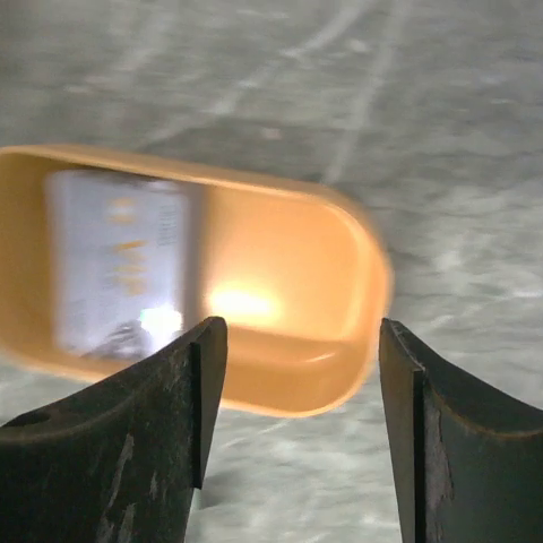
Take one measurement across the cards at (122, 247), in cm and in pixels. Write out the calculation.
Actual size ~ 8.9 cm
Edges: (119, 360), (124, 173)
Apparent size = sqrt((124 - 119)**2 + (360 - 173)**2) = 187 px
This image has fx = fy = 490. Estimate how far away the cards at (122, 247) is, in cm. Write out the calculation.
Distance from the camera = focal length * actual size / apparent size = 490 * 8.9 / 187 = 23.3 cm
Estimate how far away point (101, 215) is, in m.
0.215
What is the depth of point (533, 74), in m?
0.212
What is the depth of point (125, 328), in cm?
23.1
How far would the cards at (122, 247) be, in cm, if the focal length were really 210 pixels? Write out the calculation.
Distance from the camera = focal length * actual size / apparent size = 210 * 8.9 / 187 = 10.0 cm
